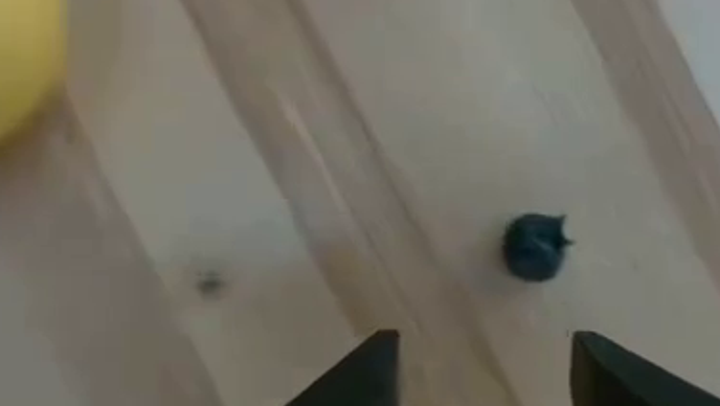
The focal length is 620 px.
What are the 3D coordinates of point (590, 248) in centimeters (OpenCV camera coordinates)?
(5.5, 1.1, 14.3)

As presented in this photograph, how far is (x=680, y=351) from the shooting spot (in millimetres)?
139

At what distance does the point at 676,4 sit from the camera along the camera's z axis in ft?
0.482

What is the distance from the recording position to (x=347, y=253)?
14.5 centimetres

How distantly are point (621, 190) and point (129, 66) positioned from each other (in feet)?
0.383

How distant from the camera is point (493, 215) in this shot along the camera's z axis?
5.68 inches

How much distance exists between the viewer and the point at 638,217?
14.3 cm

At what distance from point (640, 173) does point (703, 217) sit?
19mm

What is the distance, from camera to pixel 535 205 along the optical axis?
14.4cm

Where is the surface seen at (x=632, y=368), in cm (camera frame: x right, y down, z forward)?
(3.8, 2.3, 8.2)

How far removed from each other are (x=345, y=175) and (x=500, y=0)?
5.5 centimetres

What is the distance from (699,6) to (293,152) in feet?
0.341

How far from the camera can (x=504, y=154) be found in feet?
0.478

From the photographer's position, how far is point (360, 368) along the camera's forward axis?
89 mm

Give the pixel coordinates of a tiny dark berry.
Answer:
(537, 244)
